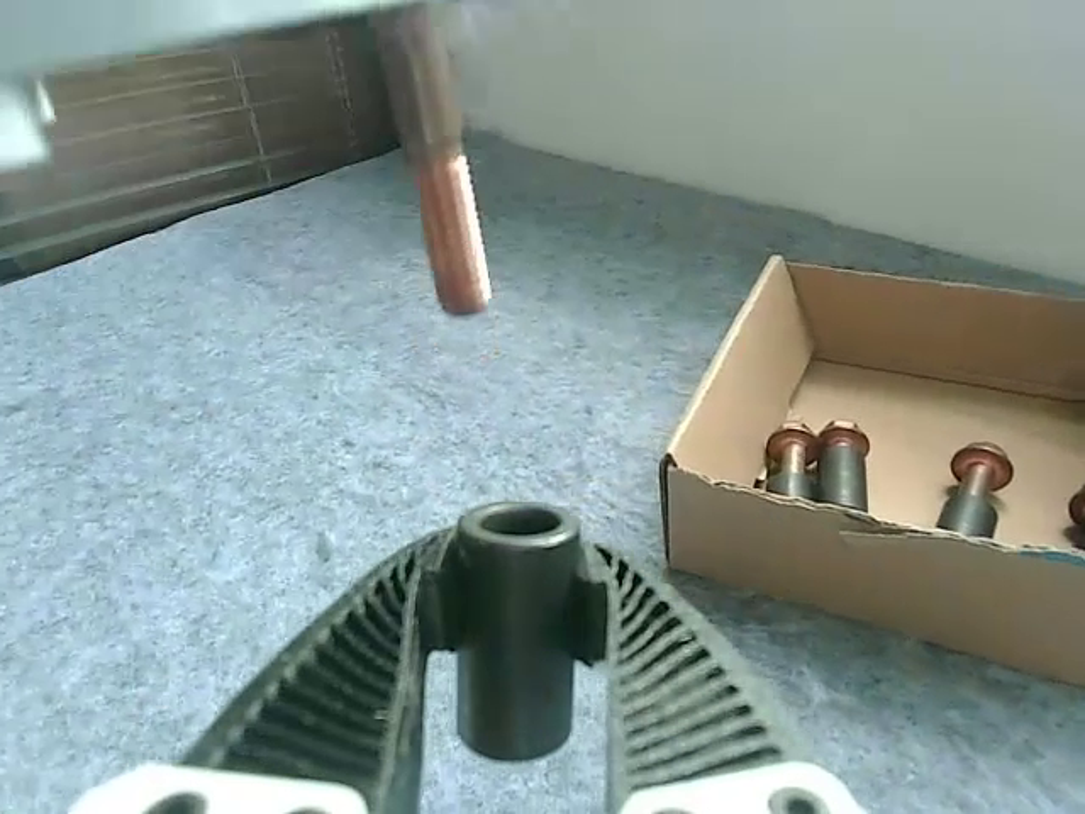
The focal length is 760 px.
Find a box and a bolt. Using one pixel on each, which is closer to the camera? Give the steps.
Box: at (940, 365), depth ≈ 34.7 cm
Bolt: at (792, 445), depth ≈ 30.2 cm
Compare the depths: 30.2 < 34.7
Answer: bolt
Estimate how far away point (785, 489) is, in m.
0.28
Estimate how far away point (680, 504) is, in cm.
25.1
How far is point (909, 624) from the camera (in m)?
0.24
